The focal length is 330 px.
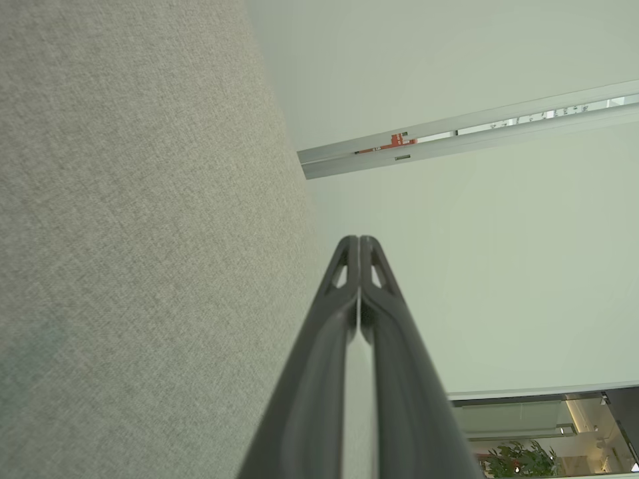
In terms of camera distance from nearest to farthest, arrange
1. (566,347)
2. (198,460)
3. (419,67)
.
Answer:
(198,460) → (419,67) → (566,347)

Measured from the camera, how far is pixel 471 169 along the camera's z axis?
71.3 centimetres

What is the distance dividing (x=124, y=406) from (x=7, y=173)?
114mm

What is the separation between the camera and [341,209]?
83.3cm

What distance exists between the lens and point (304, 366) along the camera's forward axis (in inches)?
2.50

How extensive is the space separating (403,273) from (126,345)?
81.1 cm

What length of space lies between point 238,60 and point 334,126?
0.447 meters

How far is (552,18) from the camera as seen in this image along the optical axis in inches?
20.82

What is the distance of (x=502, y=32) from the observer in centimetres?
55.9

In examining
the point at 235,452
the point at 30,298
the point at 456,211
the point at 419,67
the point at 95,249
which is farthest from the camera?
the point at 456,211

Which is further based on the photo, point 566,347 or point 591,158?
point 566,347

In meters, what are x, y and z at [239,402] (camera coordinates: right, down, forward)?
(-0.056, 0.114, 0.235)

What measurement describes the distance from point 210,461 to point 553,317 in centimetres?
104.0

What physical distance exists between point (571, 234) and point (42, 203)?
968 millimetres

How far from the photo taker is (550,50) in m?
0.556

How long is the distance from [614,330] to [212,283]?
1.203 meters

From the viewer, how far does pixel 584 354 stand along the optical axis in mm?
962

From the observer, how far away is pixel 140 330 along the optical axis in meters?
0.173

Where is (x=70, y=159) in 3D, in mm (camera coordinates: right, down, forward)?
(-111, -36, 150)

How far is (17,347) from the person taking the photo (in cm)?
12.7

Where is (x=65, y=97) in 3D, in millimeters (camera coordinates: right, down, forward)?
(-115, -65, 150)

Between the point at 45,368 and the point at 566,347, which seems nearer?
the point at 45,368

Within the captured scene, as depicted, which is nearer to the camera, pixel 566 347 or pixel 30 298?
pixel 30 298
